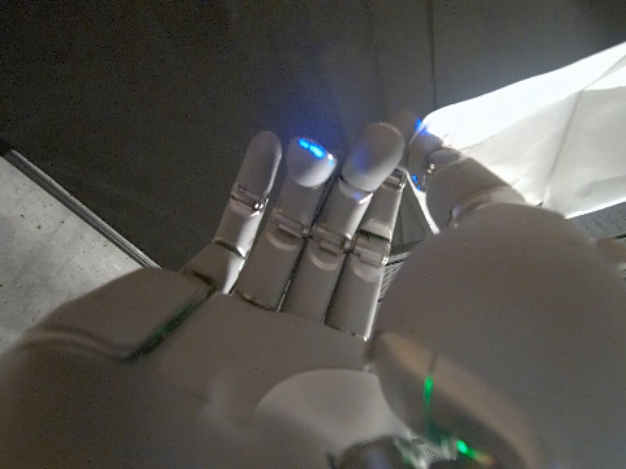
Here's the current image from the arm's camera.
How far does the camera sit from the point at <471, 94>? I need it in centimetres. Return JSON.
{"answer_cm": 51.1}
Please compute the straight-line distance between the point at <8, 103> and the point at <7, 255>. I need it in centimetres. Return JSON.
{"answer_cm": 26.1}
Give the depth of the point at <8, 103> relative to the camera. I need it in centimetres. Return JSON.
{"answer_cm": 49.8}
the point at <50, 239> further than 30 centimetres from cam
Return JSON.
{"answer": true}
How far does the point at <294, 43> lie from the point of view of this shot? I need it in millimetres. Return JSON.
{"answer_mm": 451}
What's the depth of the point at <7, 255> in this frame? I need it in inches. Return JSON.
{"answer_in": 22.7}
